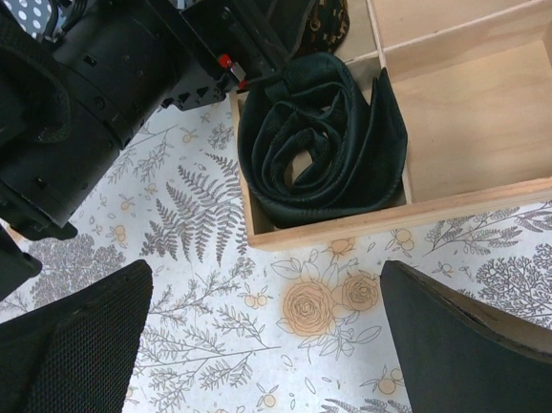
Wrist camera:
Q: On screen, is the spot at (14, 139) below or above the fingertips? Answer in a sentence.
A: The spot at (14, 139) appears above the fingertips in the photo.
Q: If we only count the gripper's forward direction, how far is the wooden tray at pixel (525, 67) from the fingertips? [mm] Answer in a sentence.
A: Depth-wise, along the approach, the wooden tray at pixel (525, 67) lies in front of the fingers by 184 mm.
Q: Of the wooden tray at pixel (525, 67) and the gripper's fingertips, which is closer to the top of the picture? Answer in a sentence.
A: The wooden tray at pixel (525, 67) is closer to the top edge than the gripper's fingertips.
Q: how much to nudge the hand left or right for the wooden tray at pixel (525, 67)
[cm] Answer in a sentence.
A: The lateral offset of the wooden tray at pixel (525, 67) from the gripper fingertips is 18.0 cm right.
